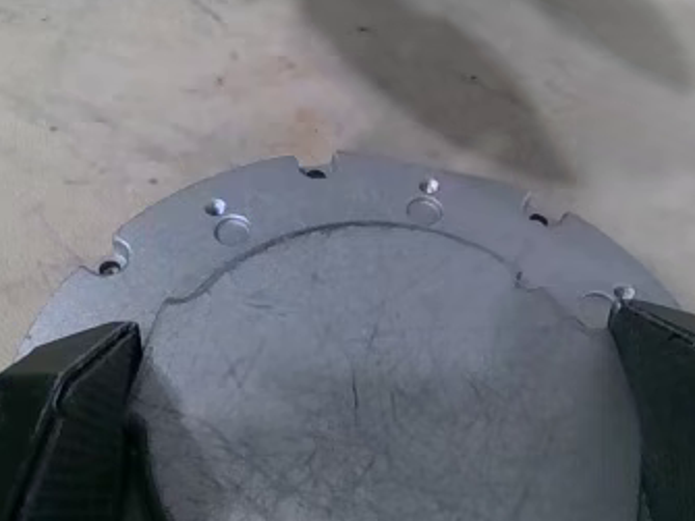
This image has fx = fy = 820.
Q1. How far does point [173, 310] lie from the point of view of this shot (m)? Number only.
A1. 0.102

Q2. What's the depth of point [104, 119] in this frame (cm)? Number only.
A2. 14.5

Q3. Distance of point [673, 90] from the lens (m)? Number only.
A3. 0.168

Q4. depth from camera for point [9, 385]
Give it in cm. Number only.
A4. 7.7

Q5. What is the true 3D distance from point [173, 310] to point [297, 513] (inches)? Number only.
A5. 1.2

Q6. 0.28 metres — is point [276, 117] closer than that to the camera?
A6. yes

